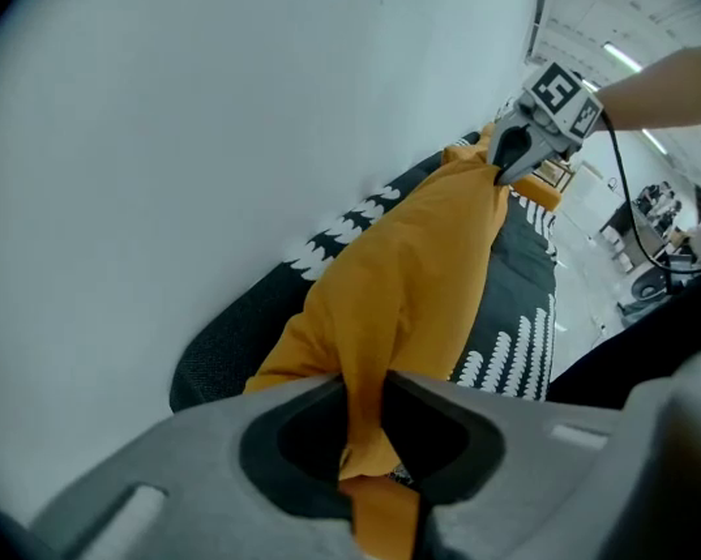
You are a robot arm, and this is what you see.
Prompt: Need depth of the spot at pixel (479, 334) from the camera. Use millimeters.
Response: 458 millimeters

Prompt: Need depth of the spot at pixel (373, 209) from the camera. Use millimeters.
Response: 311 millimeters

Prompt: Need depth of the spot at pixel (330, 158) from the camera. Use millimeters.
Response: 213 millimeters

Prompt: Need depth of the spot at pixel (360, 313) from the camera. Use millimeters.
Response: 111 millimeters

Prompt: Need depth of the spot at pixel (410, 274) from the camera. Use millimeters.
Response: 128 millimeters

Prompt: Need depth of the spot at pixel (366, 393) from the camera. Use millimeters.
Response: 98 millimeters

